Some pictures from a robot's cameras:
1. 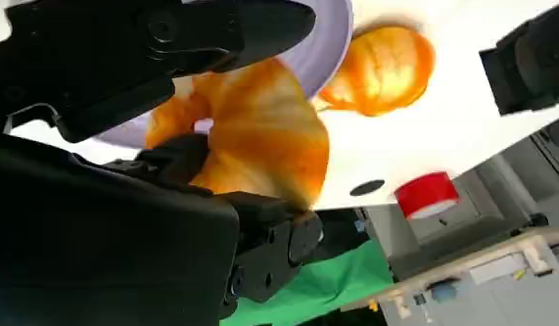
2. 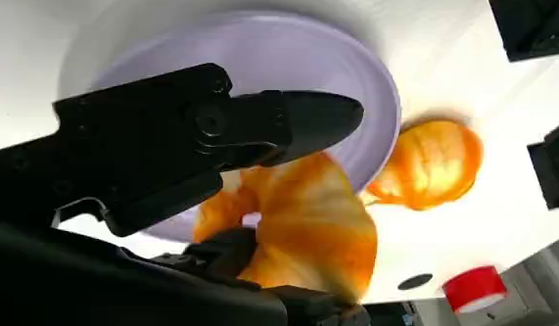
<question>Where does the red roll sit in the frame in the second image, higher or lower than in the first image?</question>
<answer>lower</answer>
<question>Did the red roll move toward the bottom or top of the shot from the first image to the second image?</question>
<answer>bottom</answer>
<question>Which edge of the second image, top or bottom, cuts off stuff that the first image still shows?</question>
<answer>bottom</answer>
